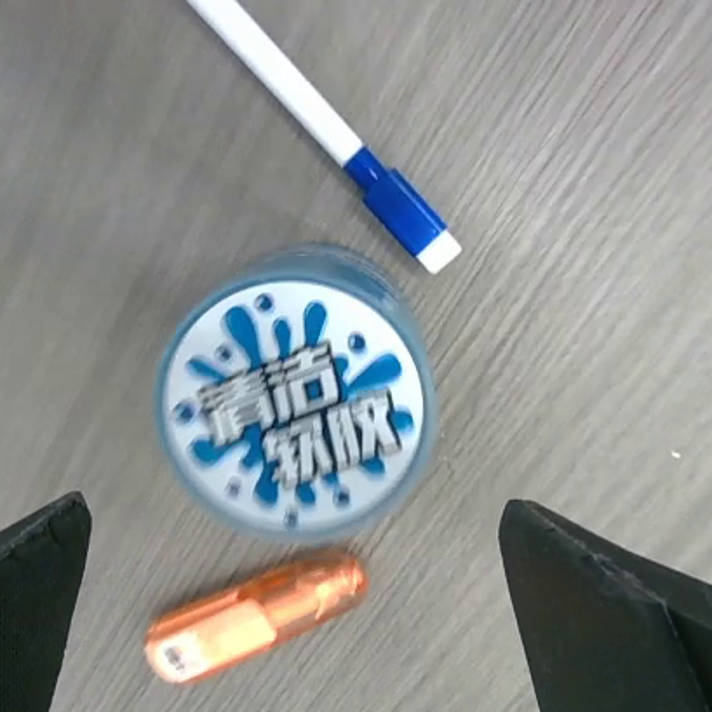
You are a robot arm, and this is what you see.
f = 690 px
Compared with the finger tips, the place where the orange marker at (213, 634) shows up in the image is lower.
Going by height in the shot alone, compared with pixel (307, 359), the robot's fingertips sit lower.
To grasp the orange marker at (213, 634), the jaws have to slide left.
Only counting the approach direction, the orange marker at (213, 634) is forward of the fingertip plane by 0.015m.
